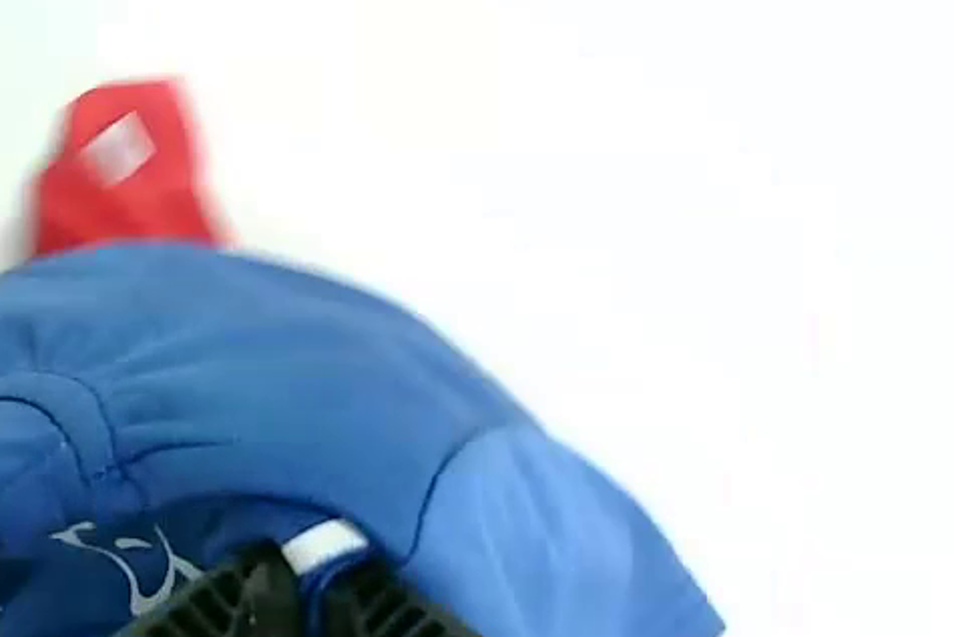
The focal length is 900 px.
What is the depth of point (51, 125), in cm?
33.8
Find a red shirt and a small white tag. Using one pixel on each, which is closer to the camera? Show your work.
Red shirt: pixel (121, 159), depth ≈ 30.0 cm
Small white tag: pixel (324, 547), depth ≈ 12.7 cm
Comparison: 12.7 < 30.0
Answer: small white tag
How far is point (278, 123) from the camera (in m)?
0.322
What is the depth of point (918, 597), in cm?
25.8
